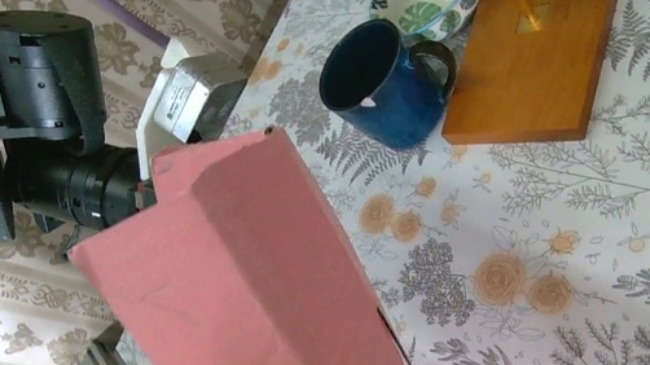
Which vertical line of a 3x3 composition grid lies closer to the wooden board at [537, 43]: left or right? right
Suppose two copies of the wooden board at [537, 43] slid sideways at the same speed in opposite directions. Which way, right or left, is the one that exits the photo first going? right
